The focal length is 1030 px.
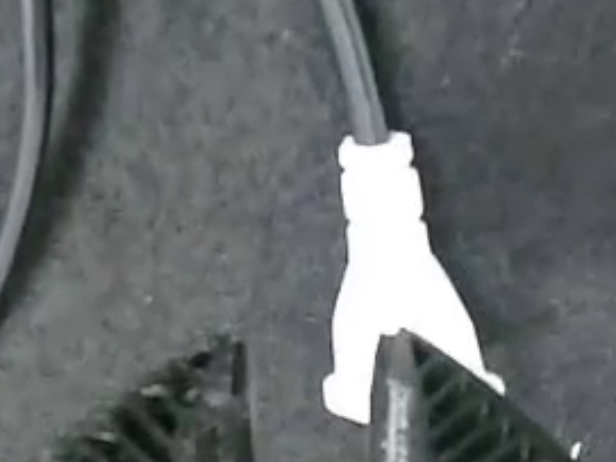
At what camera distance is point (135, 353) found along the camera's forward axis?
15.3cm

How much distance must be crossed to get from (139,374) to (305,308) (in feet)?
0.092

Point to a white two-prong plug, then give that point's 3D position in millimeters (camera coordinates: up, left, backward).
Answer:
[387, 294], at (-9, -11, -141)

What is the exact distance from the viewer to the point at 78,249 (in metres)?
0.144

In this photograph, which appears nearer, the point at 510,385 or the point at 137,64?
the point at 137,64

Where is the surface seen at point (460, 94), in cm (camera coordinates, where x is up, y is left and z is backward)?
(1.7, -1.9, -12.8)

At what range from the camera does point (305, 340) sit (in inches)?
5.89

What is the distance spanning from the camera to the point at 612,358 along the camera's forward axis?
14.7 cm

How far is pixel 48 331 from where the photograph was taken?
15.2 centimetres

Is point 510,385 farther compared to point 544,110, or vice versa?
point 510,385

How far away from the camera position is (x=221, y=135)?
0.133 meters

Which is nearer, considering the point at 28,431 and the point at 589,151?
the point at 589,151

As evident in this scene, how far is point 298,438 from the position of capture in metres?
0.159

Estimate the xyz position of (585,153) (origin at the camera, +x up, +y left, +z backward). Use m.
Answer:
(0.010, -0.035, -0.131)

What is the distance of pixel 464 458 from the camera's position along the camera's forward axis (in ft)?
0.348

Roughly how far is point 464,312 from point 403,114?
3.2 cm

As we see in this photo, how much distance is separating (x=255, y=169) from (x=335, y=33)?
0.072ft
